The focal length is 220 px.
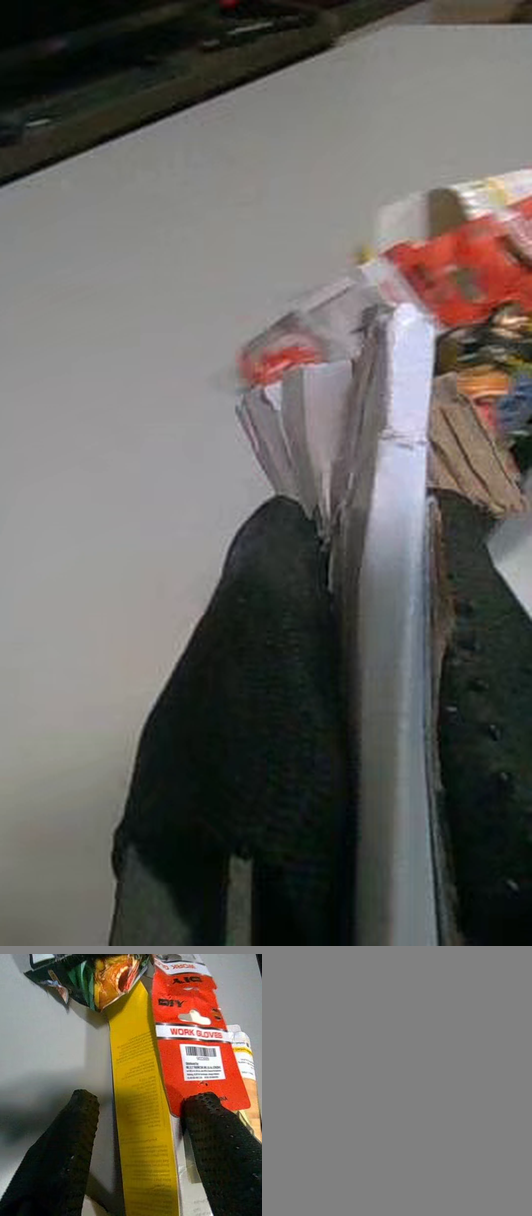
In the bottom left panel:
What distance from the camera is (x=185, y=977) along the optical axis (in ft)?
0.445

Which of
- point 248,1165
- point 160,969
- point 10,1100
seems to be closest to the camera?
point 248,1165

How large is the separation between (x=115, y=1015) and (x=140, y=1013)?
0.063ft

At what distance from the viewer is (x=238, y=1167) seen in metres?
0.063

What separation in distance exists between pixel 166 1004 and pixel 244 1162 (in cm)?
8.6

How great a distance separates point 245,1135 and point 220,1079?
5.5 cm

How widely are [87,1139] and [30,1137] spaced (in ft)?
0.120

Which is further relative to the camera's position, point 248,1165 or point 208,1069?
point 208,1069

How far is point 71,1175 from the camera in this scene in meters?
0.061

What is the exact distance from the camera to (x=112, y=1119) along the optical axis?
0.132 meters

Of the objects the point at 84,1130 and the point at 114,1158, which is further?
the point at 114,1158

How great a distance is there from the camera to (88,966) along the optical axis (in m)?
0.102

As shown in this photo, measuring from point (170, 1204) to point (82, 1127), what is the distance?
55 millimetres

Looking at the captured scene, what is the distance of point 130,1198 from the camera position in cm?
11.2

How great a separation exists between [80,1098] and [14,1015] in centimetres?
5.3

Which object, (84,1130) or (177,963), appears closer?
(84,1130)

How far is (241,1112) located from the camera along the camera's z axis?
0.388 feet

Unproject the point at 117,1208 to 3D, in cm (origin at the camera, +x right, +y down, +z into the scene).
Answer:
(-0.7, 6.8, 12.3)

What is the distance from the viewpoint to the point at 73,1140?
6.8 cm

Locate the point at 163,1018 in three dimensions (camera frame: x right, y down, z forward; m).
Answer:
(0.017, -0.035, 0.115)

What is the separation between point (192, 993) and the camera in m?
0.130

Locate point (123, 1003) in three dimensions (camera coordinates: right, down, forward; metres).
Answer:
(-0.005, -0.049, 0.133)

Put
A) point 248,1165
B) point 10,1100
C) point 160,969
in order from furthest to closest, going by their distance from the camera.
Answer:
1. point 160,969
2. point 10,1100
3. point 248,1165
